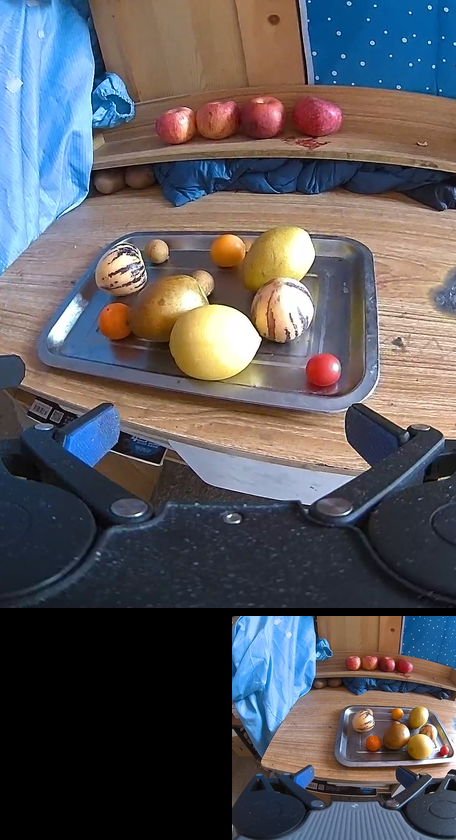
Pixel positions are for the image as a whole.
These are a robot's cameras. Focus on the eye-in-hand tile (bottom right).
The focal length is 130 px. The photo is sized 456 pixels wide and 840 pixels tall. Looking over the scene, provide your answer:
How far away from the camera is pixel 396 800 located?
0.195ft

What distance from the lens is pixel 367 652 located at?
0.46 metres

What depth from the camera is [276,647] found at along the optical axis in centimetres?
29.7

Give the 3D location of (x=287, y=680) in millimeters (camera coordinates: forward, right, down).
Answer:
(371, -188, -157)

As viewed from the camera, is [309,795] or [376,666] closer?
[309,795]

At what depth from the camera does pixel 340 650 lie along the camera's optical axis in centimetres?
49.9

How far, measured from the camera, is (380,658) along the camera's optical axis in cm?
47.0

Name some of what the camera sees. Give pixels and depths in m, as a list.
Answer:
- cherry tomato [444,750]: 0.235 m
- green-yellow fruit [418,717]: 0.291 m
- steel tray [346,753]: 0.277 m
- brown pear [396,736]: 0.248 m
- yellow citrus [419,746]: 0.222 m
- blue coat [267,676]: 0.298 m

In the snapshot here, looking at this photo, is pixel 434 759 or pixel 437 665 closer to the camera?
pixel 434 759

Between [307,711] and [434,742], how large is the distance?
0.39 meters

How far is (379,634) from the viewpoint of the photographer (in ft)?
1.36

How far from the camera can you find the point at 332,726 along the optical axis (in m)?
0.35

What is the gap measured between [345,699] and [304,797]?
39.8cm

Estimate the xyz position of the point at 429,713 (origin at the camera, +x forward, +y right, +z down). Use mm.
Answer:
(349, 278, -51)

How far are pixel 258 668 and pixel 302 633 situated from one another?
25.5cm

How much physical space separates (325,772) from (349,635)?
20.80 inches

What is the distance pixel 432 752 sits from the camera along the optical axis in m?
0.26

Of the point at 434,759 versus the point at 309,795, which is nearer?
the point at 309,795
